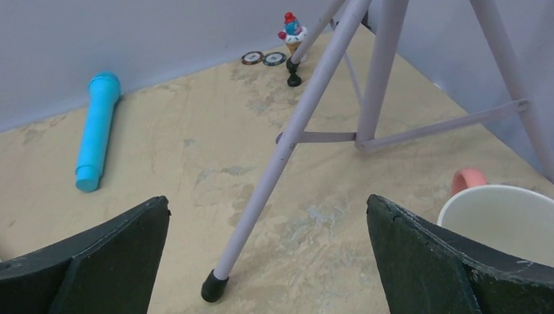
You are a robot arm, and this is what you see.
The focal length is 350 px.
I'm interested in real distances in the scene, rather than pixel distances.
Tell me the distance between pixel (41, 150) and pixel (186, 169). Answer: 25.4 cm
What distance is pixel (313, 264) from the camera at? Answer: 31.5 cm
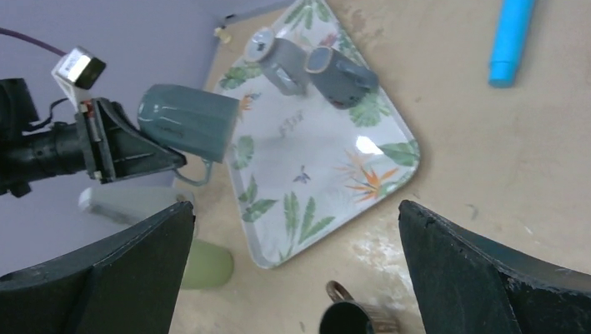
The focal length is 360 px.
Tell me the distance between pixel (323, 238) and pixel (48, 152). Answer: 35.5 cm
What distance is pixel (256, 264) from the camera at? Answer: 58.5 cm
